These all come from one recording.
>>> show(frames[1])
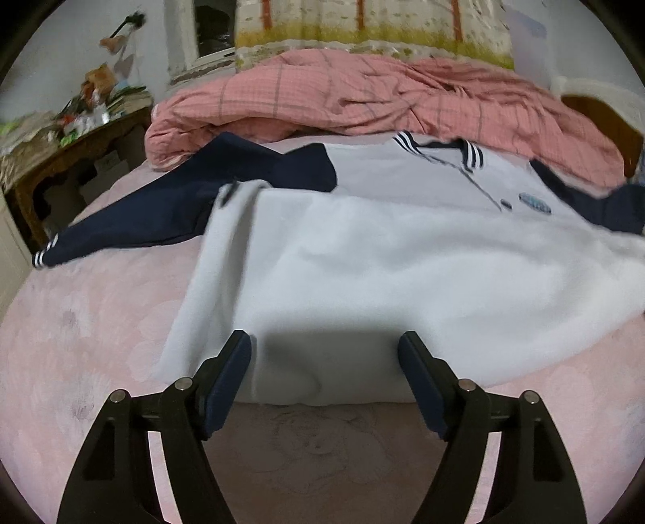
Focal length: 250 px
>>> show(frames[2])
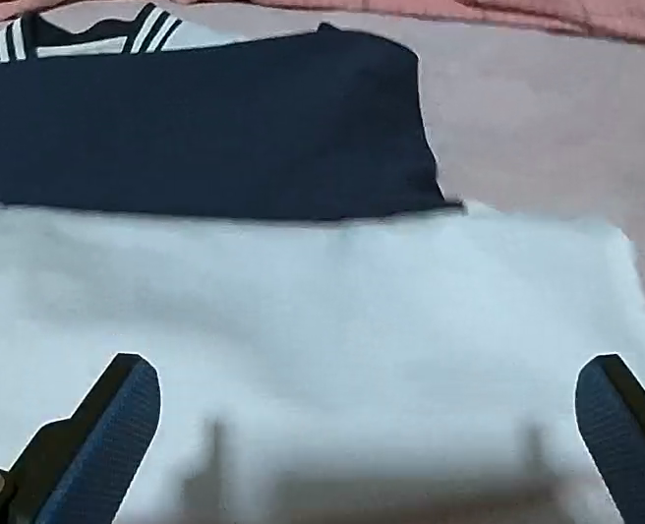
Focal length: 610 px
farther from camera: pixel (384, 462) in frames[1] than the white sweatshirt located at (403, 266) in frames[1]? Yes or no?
No
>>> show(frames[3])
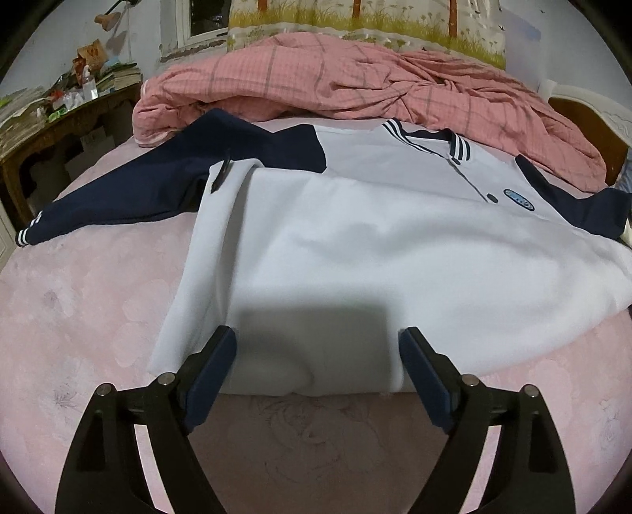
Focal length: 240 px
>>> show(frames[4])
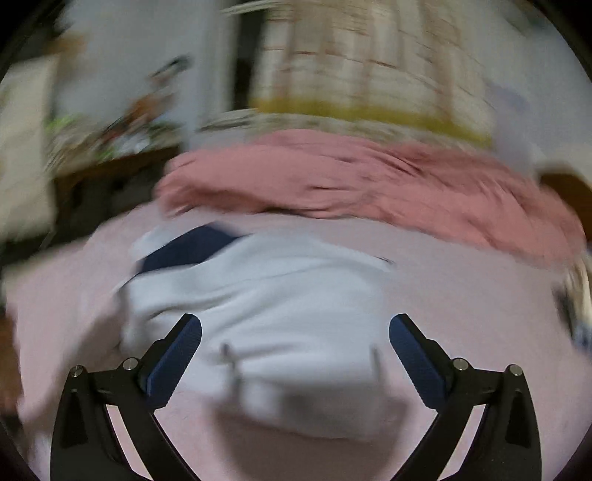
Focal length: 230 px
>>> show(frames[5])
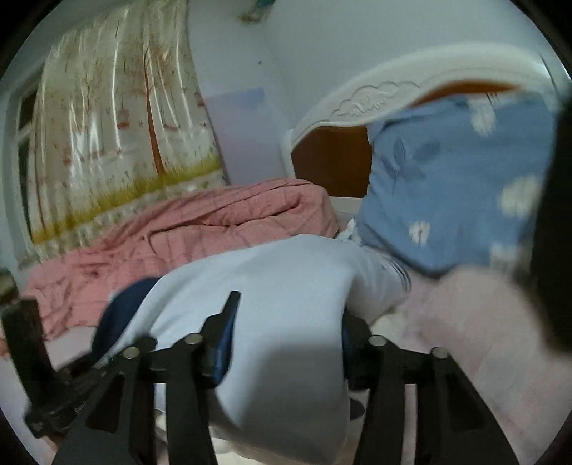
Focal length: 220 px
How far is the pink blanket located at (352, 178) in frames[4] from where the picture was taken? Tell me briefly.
Approximately 0.618 m.
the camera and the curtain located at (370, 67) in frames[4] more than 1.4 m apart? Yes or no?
No
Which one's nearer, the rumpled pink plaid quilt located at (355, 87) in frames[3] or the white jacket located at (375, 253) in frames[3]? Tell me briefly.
The white jacket sits closer.
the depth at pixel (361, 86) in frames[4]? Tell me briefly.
The depth is 0.918 m.
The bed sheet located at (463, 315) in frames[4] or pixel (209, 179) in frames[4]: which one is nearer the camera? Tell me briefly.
The bed sheet located at (463, 315) in frames[4] is in front.
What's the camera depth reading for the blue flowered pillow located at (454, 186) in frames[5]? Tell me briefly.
Close to 0.327 m.
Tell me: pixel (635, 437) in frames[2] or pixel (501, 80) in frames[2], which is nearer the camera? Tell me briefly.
It's pixel (635, 437) in frames[2].
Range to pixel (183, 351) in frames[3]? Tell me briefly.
Looks like 0.094 m.
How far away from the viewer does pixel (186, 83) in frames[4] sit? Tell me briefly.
Somewhere near 1.116 m.
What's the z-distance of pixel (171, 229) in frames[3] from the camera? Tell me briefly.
About 0.188 m from the camera.
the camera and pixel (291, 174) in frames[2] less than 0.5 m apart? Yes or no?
Yes
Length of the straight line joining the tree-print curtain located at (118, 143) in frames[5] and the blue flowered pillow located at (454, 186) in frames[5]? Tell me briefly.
Estimated: 1.321 m.
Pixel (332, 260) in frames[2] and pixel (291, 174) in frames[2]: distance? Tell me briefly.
Somewhere around 0.093 m.
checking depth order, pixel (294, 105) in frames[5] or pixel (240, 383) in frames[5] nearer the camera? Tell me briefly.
pixel (240, 383) in frames[5]
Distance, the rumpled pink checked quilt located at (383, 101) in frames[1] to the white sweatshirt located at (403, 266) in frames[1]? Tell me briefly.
That's roughly 0.545 m.
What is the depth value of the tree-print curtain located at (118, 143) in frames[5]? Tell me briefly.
I'd say 0.790 m.
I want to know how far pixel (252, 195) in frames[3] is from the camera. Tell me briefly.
Looks like 0.132 m.
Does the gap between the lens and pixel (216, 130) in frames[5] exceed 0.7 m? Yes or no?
Yes
